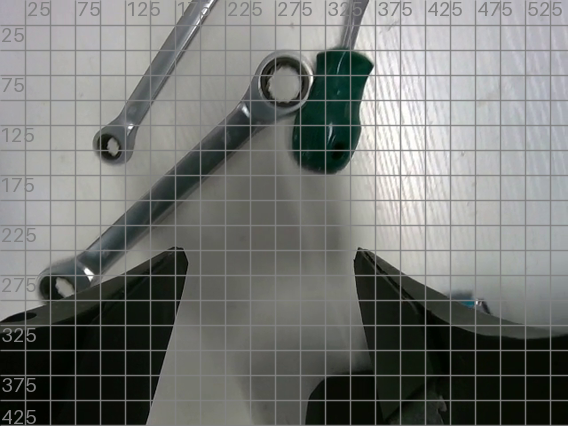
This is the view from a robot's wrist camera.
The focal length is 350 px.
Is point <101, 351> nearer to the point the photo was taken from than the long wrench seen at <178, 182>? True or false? True
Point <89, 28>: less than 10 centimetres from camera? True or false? False
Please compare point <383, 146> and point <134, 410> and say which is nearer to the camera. Point <134, 410>
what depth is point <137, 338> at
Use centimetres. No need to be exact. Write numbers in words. Ten centimetres
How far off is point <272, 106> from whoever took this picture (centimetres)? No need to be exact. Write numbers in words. Nineteen centimetres
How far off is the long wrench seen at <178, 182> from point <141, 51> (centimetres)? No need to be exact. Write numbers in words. Eight centimetres
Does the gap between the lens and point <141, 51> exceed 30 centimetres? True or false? False
